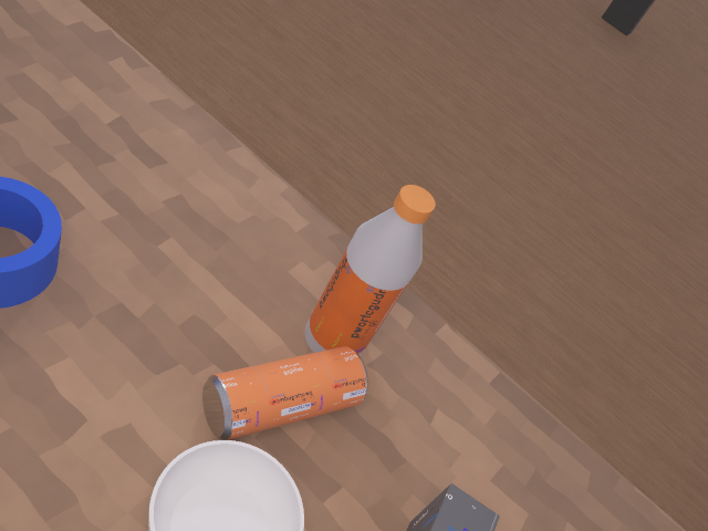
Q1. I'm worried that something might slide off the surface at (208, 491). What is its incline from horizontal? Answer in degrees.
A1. 0 degrees.

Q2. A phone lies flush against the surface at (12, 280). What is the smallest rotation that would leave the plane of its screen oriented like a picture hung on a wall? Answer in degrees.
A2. 0 degrees.

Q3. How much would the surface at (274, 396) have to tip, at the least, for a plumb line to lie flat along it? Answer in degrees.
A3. 61 degrees.

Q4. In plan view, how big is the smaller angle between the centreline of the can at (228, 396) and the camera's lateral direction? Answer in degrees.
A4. 26 degrees.

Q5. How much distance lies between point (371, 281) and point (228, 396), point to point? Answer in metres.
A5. 0.146 metres.

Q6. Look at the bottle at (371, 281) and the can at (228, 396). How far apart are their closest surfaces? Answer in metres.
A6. 0.005 metres.

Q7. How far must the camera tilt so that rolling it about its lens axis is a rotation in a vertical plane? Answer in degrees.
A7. 44 degrees.

